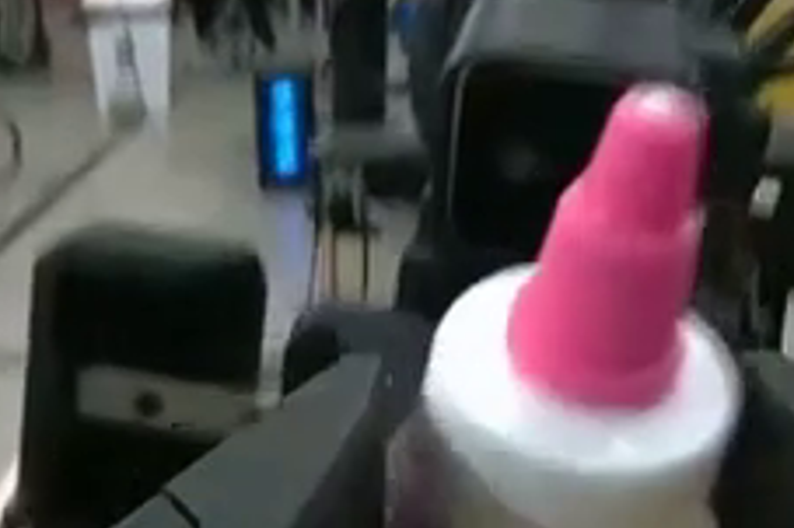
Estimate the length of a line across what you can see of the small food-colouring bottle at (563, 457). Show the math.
Actual span ≈ 2.7 cm
Endpoints: (400, 435), (715, 478)
Apparent span = √((715 - 400)² + (478 - 435)²) = 318 px
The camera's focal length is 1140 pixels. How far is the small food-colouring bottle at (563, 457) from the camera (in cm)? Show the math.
Distance from the camera = focal length · actual span / apparent span = 1140 · 2.7 / 318 = 9.7 cm
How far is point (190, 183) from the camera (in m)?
4.387
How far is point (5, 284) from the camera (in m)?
3.342
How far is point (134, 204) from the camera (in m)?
4.086
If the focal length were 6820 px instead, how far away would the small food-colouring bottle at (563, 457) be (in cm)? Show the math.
Distance from the camera = focal length · actual span / apparent span = 6820 · 2.7 / 318 = 57.9 cm
